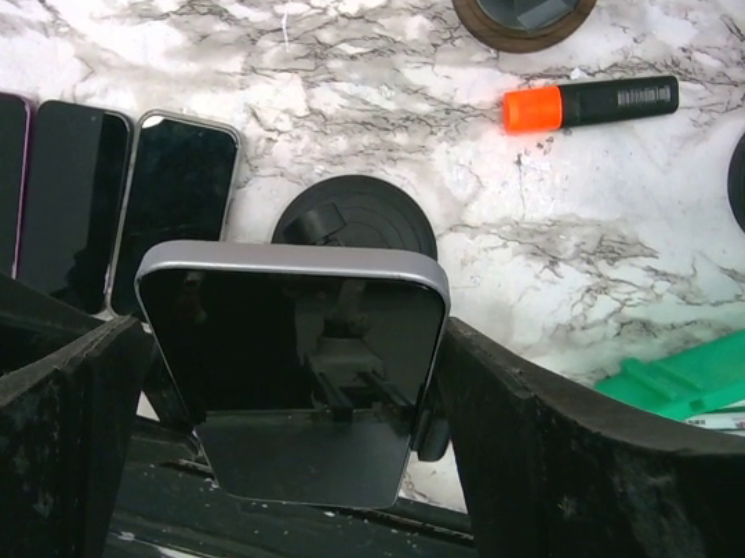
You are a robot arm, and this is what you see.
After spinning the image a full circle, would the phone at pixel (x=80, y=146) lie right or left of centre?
left
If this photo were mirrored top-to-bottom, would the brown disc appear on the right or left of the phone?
right
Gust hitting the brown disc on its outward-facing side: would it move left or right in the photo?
left
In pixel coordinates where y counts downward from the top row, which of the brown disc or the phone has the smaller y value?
the brown disc
